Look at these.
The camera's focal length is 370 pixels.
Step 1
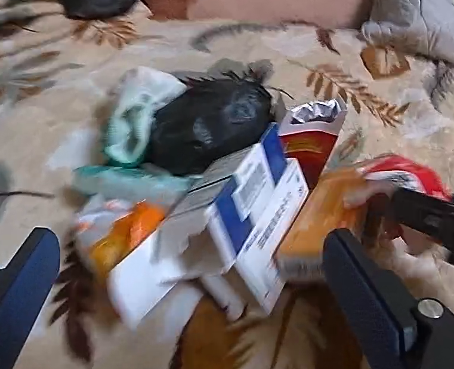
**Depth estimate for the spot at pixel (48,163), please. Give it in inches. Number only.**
10.2

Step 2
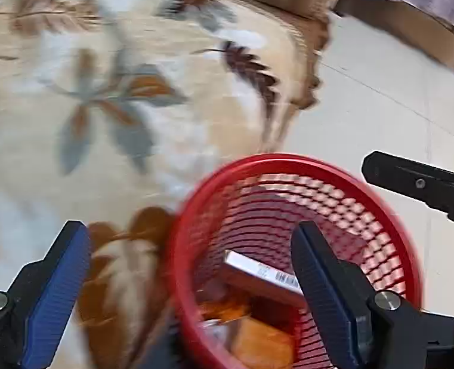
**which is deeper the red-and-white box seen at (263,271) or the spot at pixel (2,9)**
spot at pixel (2,9)

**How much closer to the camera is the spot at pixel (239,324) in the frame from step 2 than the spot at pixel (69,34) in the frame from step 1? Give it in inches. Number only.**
4.2

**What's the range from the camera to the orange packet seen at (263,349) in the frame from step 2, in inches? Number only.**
12.8

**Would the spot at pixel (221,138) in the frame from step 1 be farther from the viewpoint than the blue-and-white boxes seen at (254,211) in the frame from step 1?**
yes

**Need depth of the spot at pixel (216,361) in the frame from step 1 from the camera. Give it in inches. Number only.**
7.5

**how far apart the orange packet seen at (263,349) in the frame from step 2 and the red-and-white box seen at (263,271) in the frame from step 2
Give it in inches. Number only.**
3.1

